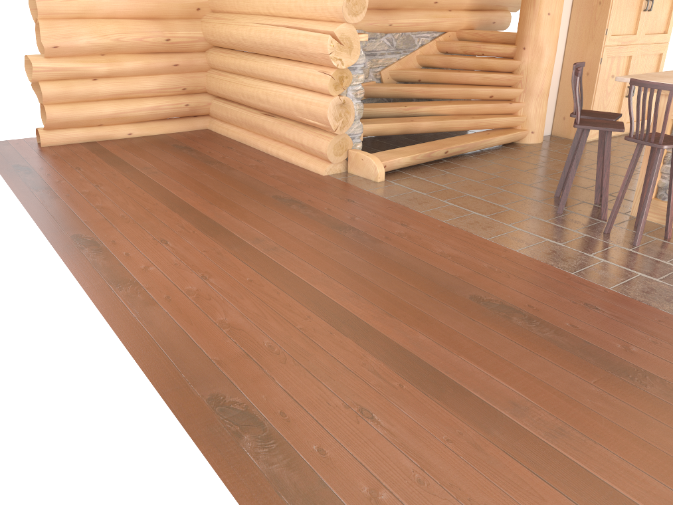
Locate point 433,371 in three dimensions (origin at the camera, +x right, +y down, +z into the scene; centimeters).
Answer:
(53, 65, 323)

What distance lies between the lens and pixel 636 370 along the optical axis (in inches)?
129

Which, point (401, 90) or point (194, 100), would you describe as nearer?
point (401, 90)

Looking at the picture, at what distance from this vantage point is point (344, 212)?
18.3 ft

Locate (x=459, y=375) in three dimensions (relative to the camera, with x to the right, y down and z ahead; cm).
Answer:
(67, 67, 320)

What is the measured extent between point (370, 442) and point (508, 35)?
720cm

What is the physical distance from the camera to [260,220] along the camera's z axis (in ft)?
17.6

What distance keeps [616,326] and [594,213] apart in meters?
2.26

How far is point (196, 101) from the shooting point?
342 inches

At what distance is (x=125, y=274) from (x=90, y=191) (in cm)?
215

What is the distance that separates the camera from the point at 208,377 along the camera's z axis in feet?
10.3

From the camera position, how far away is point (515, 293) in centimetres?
411

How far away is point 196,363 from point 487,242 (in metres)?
2.74

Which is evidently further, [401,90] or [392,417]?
[401,90]

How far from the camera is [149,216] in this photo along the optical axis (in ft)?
17.7

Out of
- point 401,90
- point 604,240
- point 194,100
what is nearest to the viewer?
point 604,240

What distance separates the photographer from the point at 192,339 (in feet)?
11.4

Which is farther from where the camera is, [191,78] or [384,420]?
[191,78]

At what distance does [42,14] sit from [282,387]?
6.45m

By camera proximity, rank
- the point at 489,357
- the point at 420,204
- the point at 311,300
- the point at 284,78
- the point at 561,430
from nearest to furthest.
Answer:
1. the point at 561,430
2. the point at 489,357
3. the point at 311,300
4. the point at 420,204
5. the point at 284,78

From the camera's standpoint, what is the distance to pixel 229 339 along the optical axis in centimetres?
350

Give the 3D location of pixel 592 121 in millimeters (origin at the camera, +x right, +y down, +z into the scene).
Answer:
(2378, -1220, 5472)

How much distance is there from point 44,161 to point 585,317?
20.6 ft
